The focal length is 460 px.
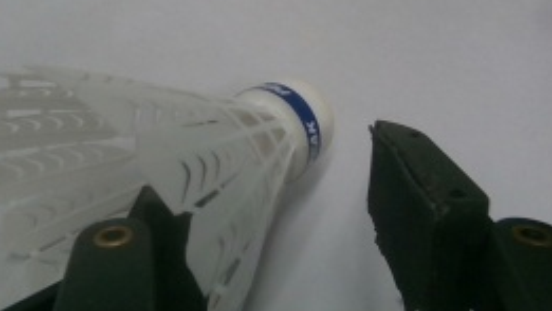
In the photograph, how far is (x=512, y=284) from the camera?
0.063 meters

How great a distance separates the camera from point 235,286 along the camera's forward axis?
110mm

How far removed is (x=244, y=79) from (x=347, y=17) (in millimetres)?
56

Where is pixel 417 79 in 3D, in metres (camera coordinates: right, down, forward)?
(0.052, -0.028, 0.171)

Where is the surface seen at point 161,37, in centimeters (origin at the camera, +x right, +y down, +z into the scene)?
(-3.8, -3.9, 14.8)

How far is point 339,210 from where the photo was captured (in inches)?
5.27

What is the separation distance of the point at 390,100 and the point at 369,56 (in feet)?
0.066

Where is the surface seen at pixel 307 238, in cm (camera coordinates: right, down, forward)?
(0.8, 2.2, 12.7)

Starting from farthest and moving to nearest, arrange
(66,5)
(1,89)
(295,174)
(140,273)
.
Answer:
(66,5), (1,89), (295,174), (140,273)

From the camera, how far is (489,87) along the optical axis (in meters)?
0.181

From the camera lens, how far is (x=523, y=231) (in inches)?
2.82

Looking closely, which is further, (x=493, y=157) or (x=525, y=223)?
(x=493, y=157)

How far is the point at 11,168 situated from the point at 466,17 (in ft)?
0.603

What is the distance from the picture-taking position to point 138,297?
0.180ft

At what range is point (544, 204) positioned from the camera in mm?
157

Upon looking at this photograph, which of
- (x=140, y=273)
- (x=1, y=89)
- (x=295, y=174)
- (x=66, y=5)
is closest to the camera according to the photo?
(x=140, y=273)

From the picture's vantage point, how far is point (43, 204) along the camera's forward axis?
96mm

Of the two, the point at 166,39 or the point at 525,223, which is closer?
the point at 525,223

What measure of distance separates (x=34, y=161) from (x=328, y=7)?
124mm

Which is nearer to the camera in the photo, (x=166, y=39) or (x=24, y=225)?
(x=24, y=225)

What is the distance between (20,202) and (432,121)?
130 millimetres

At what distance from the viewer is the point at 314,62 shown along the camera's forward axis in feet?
0.529
